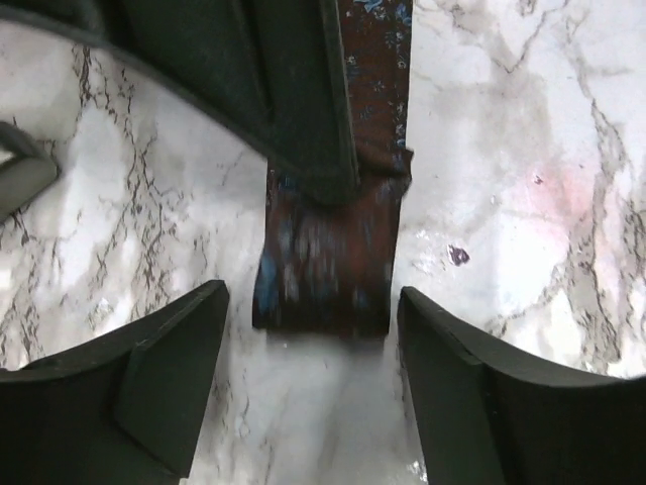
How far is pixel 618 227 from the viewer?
0.166 metres

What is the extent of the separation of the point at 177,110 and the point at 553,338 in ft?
0.592

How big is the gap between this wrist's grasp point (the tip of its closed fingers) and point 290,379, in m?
0.032

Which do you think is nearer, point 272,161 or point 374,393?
point 272,161

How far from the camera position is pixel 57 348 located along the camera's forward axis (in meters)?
0.147

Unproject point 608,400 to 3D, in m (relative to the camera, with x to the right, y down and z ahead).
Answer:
(0.030, 0.016, 0.042)

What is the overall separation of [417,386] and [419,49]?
14.5 centimetres

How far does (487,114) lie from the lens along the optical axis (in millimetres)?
173

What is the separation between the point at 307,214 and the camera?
14.1 centimetres

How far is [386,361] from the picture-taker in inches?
5.96

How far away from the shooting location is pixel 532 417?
52mm

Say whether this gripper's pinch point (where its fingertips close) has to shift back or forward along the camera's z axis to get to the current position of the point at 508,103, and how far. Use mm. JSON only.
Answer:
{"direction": "forward", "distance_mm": 25}

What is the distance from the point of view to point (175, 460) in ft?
0.334

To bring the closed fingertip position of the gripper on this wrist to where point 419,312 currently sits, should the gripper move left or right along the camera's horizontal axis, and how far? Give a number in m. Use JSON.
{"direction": "right", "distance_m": 0.034}

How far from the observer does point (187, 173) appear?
162 mm

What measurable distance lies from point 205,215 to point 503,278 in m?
0.123

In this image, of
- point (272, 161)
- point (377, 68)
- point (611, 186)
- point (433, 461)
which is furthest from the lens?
point (611, 186)

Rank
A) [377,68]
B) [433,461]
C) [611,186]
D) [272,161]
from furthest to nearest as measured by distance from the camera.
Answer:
[611,186] > [377,68] > [272,161] > [433,461]

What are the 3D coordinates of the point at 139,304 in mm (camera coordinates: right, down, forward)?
(-72, 22, 151)

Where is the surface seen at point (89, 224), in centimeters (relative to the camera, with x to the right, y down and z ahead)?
(-9.4, -0.9, 15.6)

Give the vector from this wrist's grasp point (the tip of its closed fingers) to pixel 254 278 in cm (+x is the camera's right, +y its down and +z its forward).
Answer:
(-2.1, -0.7, 0.6)

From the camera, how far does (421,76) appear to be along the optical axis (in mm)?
175

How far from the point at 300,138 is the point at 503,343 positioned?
79 mm

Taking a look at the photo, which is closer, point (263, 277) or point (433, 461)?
point (433, 461)

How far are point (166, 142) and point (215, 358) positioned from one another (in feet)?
0.298
